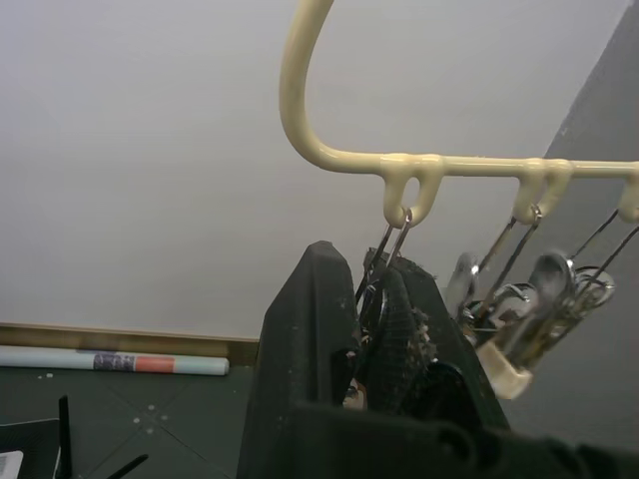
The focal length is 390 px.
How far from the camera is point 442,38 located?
623mm

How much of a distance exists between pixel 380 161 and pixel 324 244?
34 millimetres

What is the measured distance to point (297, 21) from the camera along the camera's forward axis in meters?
0.086

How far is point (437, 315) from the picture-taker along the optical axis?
0.237 ft

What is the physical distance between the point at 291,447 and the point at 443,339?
34 millimetres

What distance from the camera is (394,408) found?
6.6 cm

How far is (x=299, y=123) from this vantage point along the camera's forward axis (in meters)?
0.099

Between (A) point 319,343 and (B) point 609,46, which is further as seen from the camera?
(B) point 609,46

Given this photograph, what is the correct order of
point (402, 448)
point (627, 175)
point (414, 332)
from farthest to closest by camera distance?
point (627, 175) → point (414, 332) → point (402, 448)

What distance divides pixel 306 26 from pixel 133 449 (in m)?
0.822

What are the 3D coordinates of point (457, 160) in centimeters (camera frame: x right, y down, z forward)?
(4.2, -2.5, 11.9)

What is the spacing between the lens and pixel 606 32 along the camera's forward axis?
653 mm

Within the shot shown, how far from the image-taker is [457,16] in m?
0.608

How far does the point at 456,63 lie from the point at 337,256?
673mm

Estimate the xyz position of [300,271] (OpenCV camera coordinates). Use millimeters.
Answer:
(-4, 7, 82)

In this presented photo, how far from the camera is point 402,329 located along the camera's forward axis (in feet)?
0.233

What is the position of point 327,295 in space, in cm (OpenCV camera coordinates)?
(0.1, 1.0, 7.2)

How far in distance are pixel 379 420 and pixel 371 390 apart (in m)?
0.026

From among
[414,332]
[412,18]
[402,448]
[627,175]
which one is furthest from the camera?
[412,18]

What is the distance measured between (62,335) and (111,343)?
0.097 metres

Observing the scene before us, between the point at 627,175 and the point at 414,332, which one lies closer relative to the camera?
the point at 414,332

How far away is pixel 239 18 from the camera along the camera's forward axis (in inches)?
22.36
